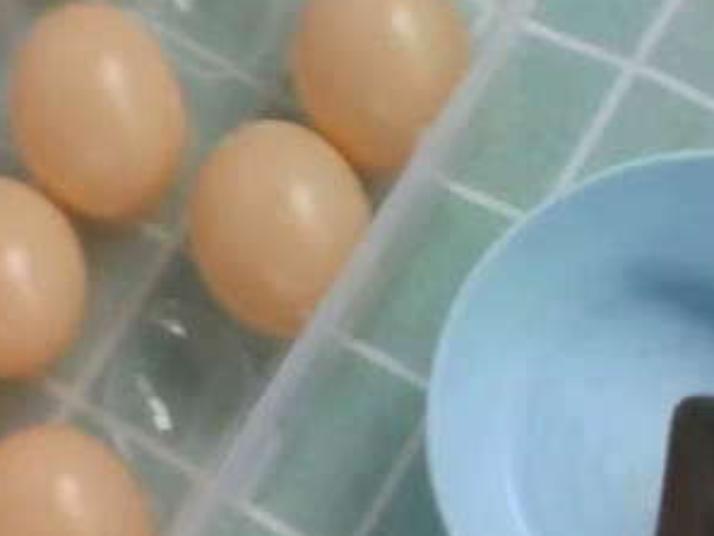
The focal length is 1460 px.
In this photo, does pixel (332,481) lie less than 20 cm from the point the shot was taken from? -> No.
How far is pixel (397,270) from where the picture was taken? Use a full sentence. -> The camera is separated from pixel (397,270) by 35.2 cm.
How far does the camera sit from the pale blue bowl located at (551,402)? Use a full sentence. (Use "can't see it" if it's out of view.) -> The distance between the lens and the pale blue bowl located at (551,402) is 34.4 cm.
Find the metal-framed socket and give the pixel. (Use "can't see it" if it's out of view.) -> can't see it
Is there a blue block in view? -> No.
